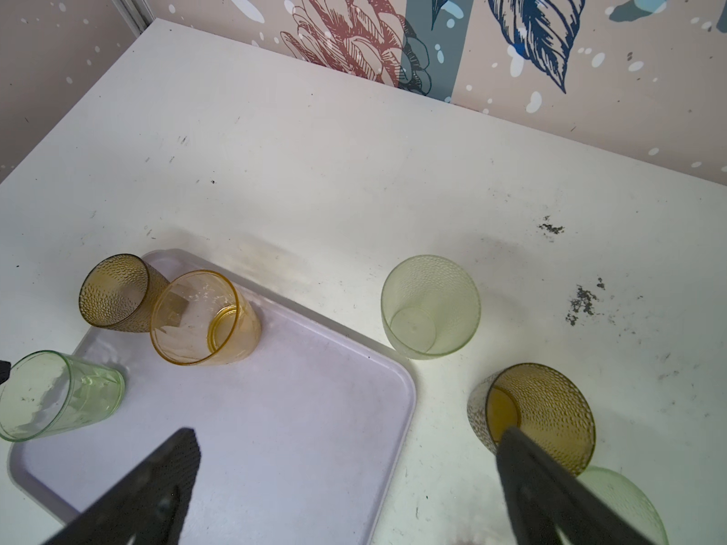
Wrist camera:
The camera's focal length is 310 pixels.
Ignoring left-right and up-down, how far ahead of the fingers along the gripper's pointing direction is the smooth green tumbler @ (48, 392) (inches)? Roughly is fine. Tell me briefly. 7 in in the pointing direction.
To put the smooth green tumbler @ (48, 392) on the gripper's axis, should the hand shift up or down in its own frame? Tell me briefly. It's down.
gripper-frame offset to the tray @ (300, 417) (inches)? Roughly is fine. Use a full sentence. It's 2 in to the left, 8 in down and 6 in forward in the gripper's frame.
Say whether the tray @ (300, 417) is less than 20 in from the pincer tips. yes
